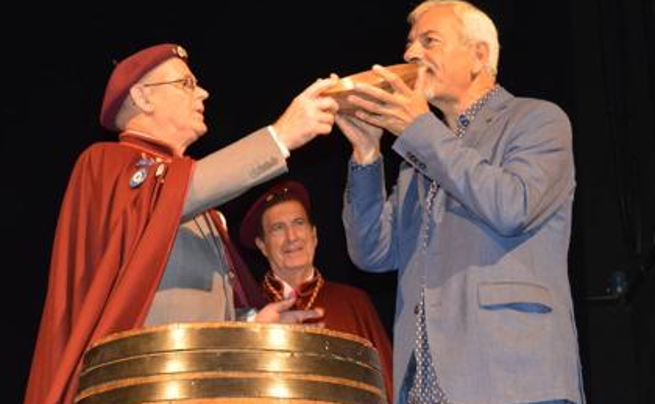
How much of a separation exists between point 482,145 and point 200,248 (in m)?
0.77

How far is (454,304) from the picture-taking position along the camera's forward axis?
2.72 meters

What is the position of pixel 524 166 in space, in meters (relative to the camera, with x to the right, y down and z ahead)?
(0.42, -0.08, 2.77)

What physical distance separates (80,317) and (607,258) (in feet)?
15.4

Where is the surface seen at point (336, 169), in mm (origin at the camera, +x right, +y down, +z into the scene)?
(41, -157, 6190)

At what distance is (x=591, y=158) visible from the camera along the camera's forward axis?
280 inches

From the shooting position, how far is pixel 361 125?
309 centimetres

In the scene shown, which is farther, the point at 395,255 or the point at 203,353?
the point at 395,255

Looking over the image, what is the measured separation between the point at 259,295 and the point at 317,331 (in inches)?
54.4

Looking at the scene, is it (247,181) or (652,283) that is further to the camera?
(652,283)

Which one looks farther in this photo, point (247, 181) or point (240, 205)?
point (240, 205)

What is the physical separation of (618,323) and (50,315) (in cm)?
463

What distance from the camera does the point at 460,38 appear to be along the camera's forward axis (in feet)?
10.2

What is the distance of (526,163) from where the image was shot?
2.78m

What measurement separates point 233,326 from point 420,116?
852 millimetres

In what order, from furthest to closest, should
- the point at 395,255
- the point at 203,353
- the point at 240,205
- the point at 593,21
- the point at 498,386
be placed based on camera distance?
the point at 593,21 → the point at 240,205 → the point at 395,255 → the point at 498,386 → the point at 203,353

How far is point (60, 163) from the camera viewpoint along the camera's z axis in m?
6.26

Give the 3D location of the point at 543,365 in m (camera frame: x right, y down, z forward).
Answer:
(0.44, 0.33, 2.63)

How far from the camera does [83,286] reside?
3022 millimetres

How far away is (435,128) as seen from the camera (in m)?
2.77

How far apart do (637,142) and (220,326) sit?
16.5 ft

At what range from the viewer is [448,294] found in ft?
9.02

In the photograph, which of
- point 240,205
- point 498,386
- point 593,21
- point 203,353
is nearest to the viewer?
point 203,353
